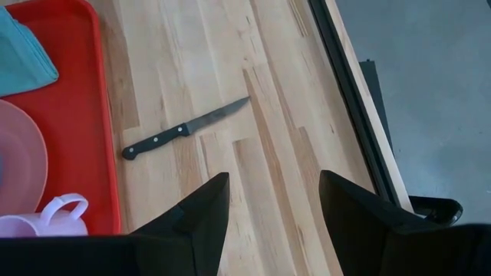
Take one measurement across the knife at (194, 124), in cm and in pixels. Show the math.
Actual span ≈ 20.3 cm
Opposite edges: (122, 156), (246, 103)
Span in the image = √((246 − 122)² + (156 − 103)²) = 135 px
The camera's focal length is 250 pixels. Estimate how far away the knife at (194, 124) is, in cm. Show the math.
Distance = focal length × actual span ÷ span in the image = 250 × 20.3 ÷ 135 = 37.6 cm
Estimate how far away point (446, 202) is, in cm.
33.6
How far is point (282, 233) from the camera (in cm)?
35.3
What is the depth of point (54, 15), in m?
0.430
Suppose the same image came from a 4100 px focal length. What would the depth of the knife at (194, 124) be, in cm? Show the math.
Distance = focal length × actual span ÷ span in the image = 4100 × 20.3 ÷ 135 = 616.5 cm
